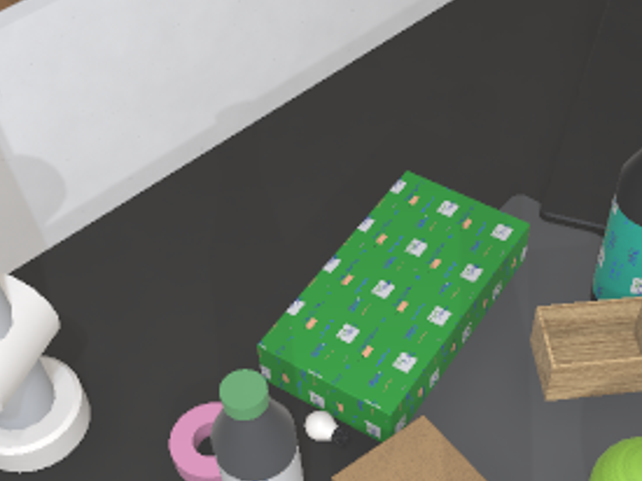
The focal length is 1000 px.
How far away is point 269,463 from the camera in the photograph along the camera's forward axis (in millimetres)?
641

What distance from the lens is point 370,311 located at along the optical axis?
31.89 inches

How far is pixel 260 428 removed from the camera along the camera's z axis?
630mm

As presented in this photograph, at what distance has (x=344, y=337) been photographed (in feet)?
2.605

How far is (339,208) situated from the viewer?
95.8 cm

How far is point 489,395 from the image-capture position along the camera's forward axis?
2.645 feet

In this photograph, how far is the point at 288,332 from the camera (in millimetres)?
800

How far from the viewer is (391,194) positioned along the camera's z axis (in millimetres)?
896

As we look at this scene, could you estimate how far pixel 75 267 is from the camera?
3.042 feet
